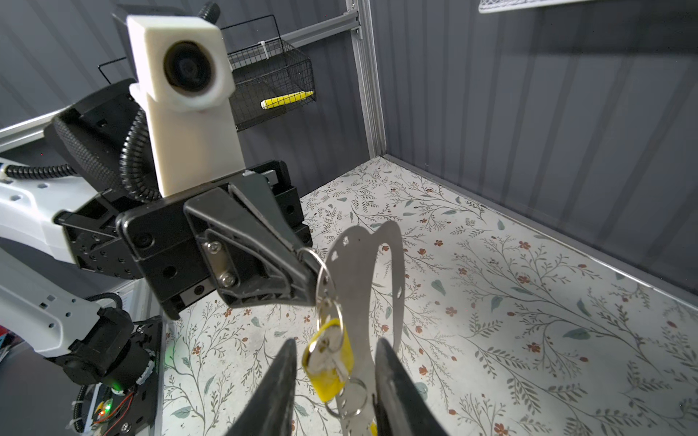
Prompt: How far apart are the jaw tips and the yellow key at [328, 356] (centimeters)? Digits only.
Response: 0.3

